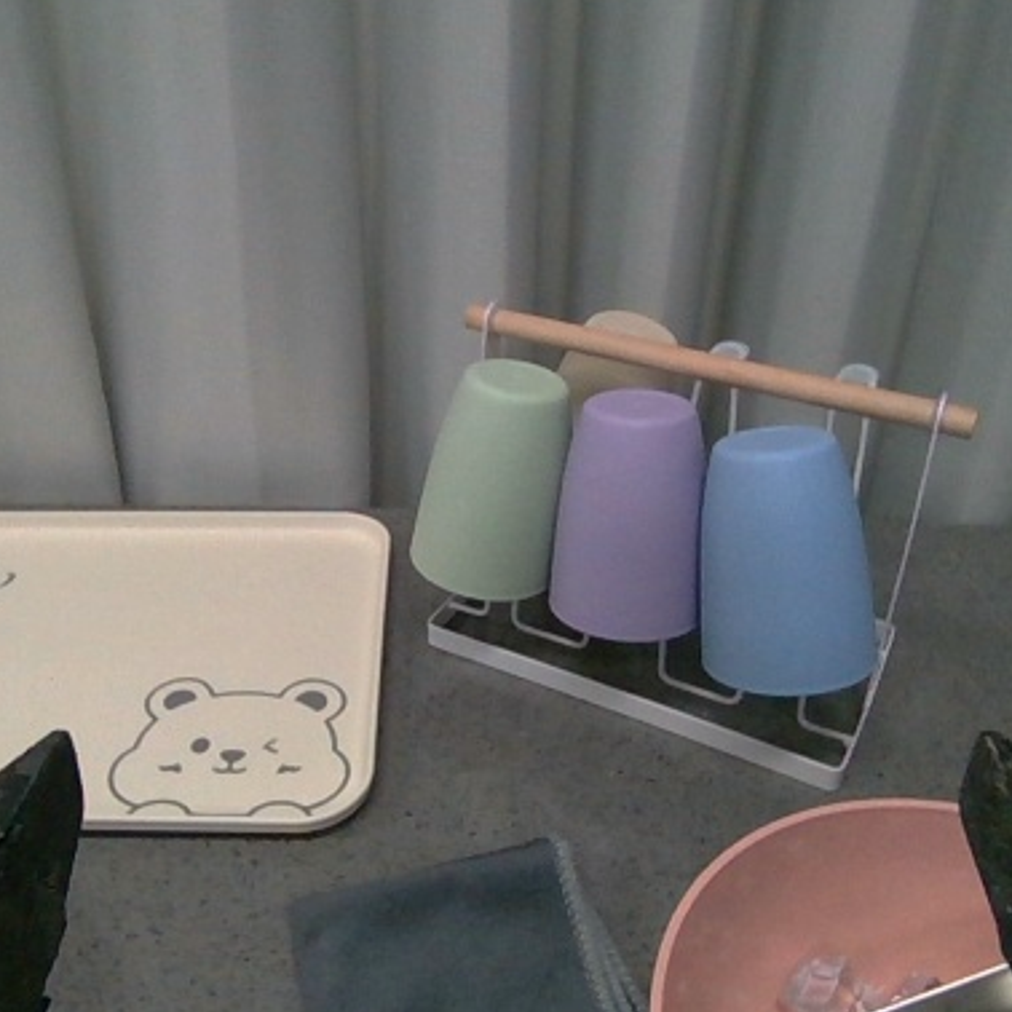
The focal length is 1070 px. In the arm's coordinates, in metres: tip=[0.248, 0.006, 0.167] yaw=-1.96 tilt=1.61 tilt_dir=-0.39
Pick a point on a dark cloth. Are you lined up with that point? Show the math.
Dark cloth: pixel (467, 991)
Going straight down, the gripper lands: below the picture
Error right in the picture ~ 0.004 m
Error up in the picture ~ 0.198 m
Picture right, in the arm's axes = (cos(yaw), sin(yaw)) = (cos(-1.96), sin(-1.96)) = (-0.379, -0.925)
Picture up, in the arm's axes = (-sin(yaw), cos(yaw)) = (0.925, -0.379)
Move = error right * picture right + error up * picture up = 0.004 * (-0.379, -0.925) + 0.198 * (0.925, -0.379) = (0.182, -0.079) m
Goal = tip + move = (0.248, 0.006) + (0.182, -0.079) = (0.430, -0.073) m
Length of the move = sqrt(0.182**2 + (-0.079)**2) = 0.198 m
Lined up (within 0.02 m)? 0.198 >= 0.02, so no
